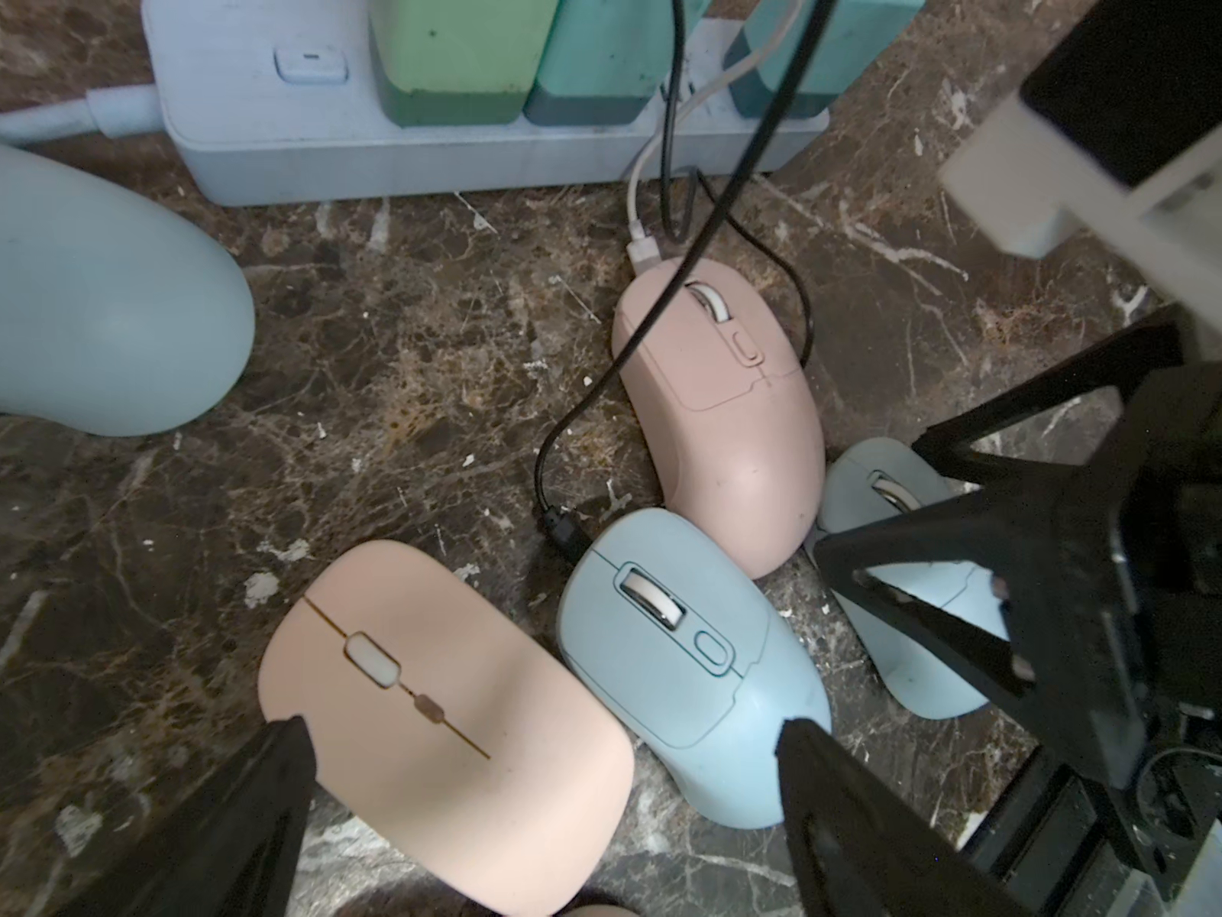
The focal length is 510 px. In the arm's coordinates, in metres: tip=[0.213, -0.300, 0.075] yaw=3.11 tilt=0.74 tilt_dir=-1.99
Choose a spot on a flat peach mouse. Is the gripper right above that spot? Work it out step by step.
Flat peach mouse: pixel (446, 714)
Going straight down, the gripper lands at: (488, 697)
Offset right in the image ≈ -0.010 m
Offset up in the image ≈ -0.003 m
Image right, in the arm's axes = (cos(yaw), sin(yaw)) = (cos(3.11), sin(3.11)) = (-1.000, 0.032)
Image up, in the arm's axes = (-sin(yaw), cos(yaw)) = (-0.032, -1.000)
Move = offset right · image right + offset up · image up = -0.010 · (-1.000, 0.032) + (-0.003) · (-0.032, -1.000) = (0.010, 0.003) m
Target = tip + move = (0.213, -0.300) + (0.010, 0.003) = (0.223, -0.297) m
Distance to move = √(0.010² + 0.003²) = 0.010 m
Lined up (within 0.02 m)? 0.010 < 0.02, so yes
